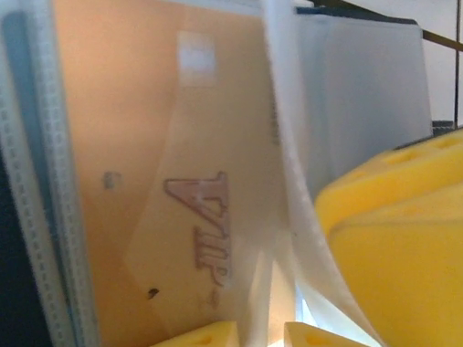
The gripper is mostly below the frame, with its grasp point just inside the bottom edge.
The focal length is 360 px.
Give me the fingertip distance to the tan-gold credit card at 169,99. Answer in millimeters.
63 mm

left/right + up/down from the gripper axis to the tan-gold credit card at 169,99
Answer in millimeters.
left 20 mm, up 58 mm

